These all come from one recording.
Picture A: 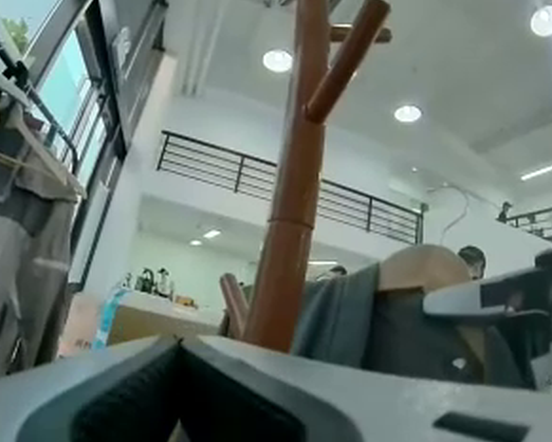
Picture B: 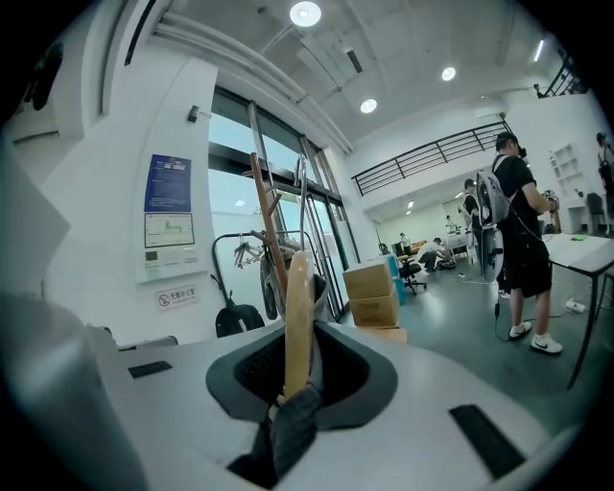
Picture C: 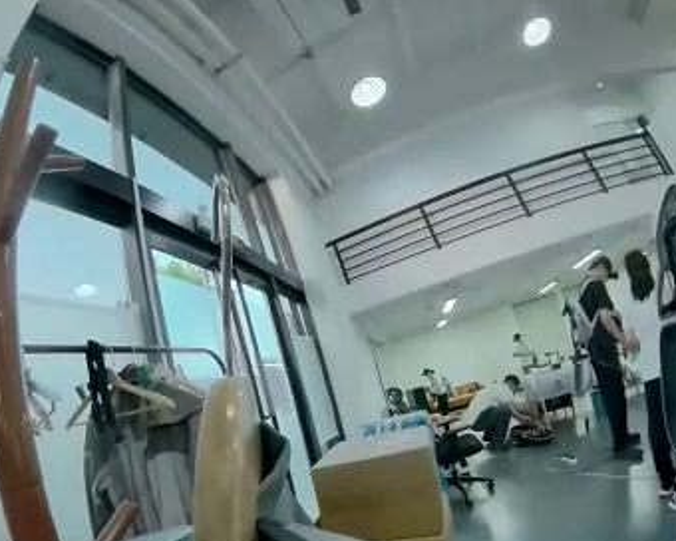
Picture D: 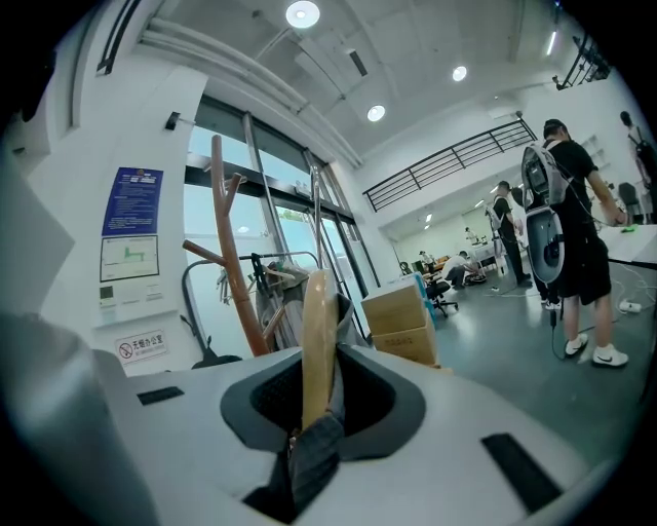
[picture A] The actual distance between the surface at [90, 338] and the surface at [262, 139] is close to 15.1 ft.
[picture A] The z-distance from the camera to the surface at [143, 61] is 9.9 ft.
